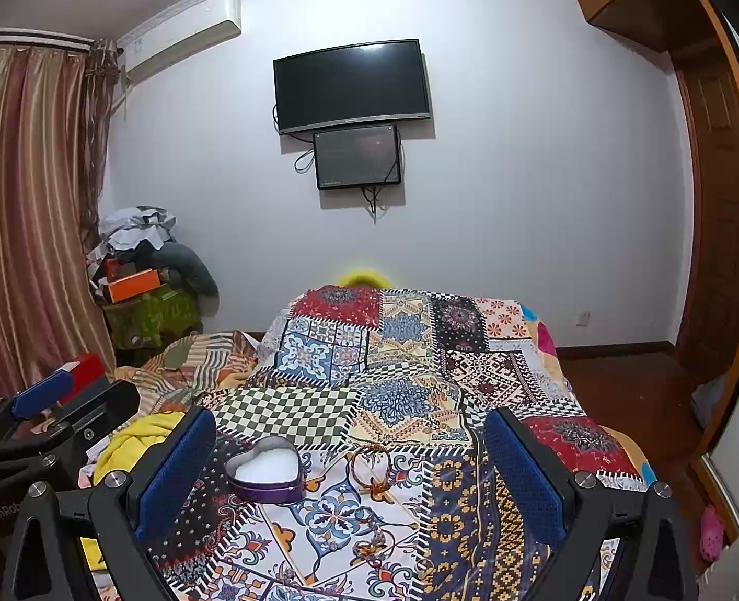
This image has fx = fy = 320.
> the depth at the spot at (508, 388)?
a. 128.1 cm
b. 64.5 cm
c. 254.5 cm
b
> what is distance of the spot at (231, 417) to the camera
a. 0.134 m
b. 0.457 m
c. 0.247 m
b
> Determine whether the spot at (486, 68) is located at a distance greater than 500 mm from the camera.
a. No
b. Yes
b
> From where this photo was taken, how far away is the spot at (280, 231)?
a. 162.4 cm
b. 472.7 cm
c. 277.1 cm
a
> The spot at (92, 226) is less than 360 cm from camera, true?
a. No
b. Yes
b
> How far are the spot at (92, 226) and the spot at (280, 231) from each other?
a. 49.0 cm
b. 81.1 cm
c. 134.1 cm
c
